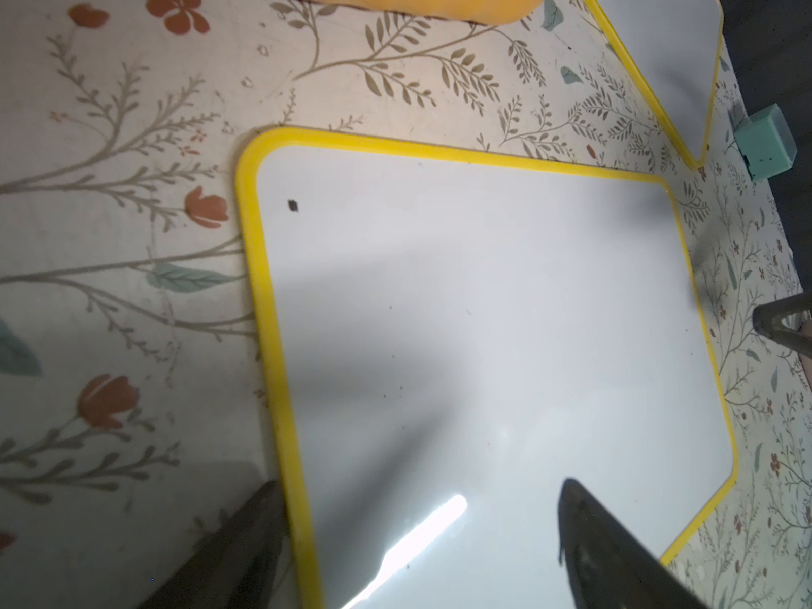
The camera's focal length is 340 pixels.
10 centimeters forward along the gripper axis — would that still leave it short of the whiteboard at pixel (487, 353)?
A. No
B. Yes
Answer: A.
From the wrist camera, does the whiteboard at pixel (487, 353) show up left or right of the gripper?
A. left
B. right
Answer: B.
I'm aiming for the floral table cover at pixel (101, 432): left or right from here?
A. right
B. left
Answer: B.
